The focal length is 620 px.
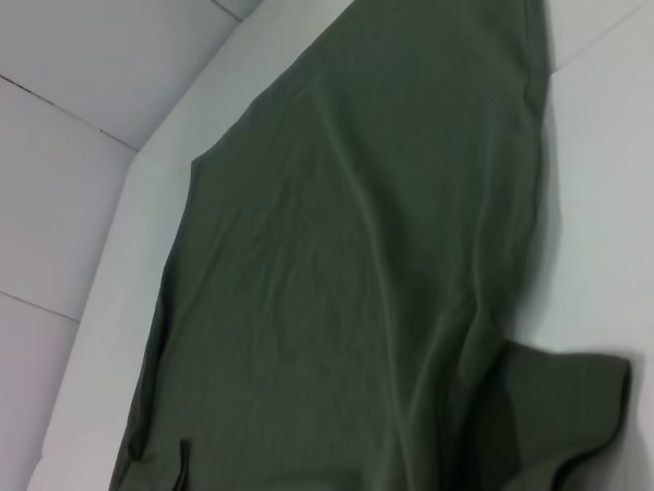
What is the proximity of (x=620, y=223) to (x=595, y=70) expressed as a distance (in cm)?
9.6

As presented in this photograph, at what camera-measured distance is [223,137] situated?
0.795 meters

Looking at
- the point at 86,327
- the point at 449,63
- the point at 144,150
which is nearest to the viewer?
the point at 449,63

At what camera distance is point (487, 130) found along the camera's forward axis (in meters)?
0.365

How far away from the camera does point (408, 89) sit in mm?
464

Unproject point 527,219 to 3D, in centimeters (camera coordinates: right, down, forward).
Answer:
(9.6, -1.4, 30.6)

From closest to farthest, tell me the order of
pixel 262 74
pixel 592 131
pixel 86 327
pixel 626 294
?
pixel 626 294 → pixel 592 131 → pixel 262 74 → pixel 86 327

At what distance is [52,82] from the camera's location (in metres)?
1.096

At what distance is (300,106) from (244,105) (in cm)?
18.3

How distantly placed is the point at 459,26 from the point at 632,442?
0.315 meters

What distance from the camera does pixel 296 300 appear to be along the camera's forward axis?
46.2 cm

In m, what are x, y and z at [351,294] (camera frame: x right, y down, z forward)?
(0.012, 0.030, 0.408)

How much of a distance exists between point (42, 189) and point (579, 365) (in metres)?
1.024

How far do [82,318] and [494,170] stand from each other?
83.3cm

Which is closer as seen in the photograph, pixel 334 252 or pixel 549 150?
pixel 549 150

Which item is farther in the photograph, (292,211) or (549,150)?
(292,211)

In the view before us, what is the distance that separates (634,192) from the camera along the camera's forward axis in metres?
0.274

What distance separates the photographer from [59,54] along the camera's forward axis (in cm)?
104.7

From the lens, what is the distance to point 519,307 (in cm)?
29.5

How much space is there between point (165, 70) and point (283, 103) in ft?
1.569

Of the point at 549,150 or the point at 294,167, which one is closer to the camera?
the point at 549,150

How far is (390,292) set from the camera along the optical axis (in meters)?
0.369

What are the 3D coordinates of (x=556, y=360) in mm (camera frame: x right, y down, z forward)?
(96, 48, 267)
